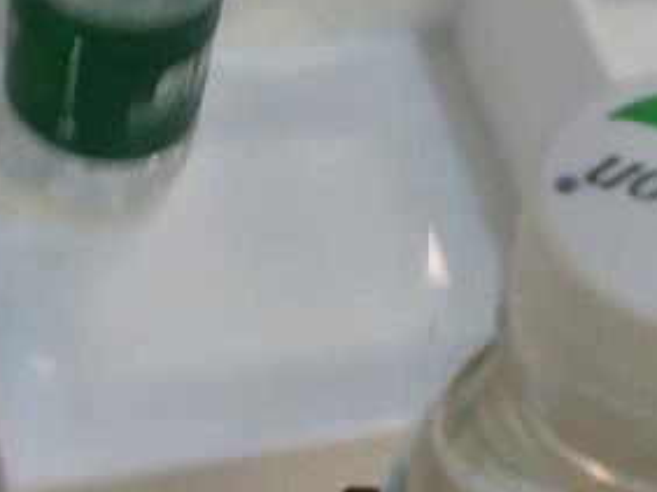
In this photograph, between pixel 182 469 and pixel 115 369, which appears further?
pixel 115 369

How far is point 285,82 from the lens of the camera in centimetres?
49.6

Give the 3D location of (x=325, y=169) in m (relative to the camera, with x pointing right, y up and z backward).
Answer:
(-0.001, 0.026, -0.476)

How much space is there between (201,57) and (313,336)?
0.095 metres

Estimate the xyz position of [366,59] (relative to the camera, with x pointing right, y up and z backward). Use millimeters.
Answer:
(14, 67, -509)

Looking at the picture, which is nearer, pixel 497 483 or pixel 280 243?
pixel 497 483

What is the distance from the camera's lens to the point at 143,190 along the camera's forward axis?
434 mm

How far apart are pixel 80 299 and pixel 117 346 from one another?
2.0cm

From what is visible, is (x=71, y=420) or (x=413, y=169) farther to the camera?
(x=413, y=169)

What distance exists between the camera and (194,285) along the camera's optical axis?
440mm

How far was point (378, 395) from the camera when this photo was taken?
42.7 centimetres

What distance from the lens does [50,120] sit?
0.398m

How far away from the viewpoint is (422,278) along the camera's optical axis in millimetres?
456

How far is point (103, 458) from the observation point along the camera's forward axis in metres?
0.400

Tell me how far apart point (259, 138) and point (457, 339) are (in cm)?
9.9

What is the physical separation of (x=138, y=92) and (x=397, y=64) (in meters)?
0.145

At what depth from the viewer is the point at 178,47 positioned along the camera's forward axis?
0.382m

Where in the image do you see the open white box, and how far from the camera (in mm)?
[273,334], 435 mm
